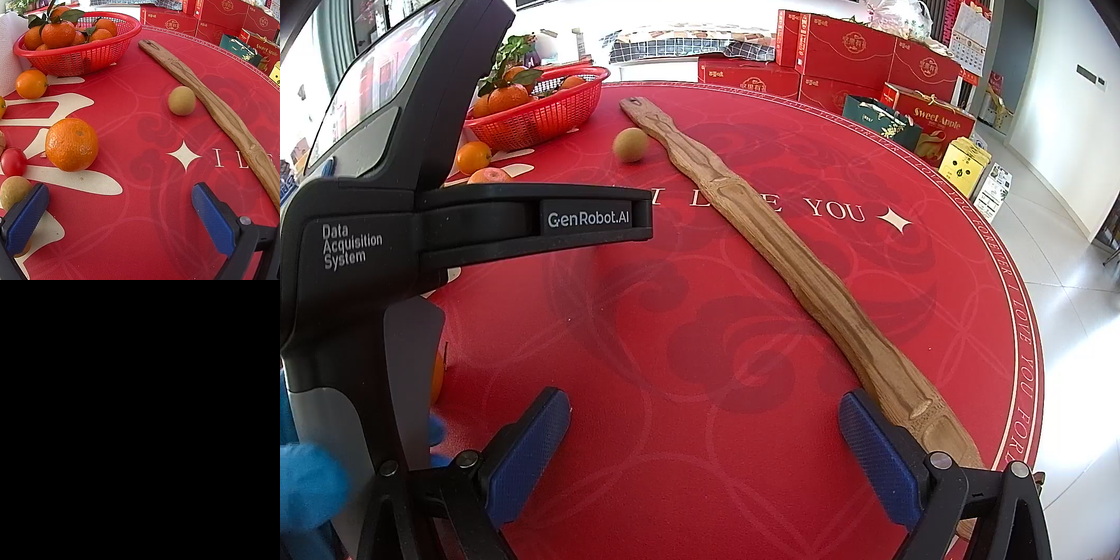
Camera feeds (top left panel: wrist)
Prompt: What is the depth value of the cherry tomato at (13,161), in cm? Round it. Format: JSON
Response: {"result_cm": 10}

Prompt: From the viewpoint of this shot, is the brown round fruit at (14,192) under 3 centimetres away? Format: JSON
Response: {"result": false}

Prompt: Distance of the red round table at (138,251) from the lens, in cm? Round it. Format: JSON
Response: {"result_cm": 9}

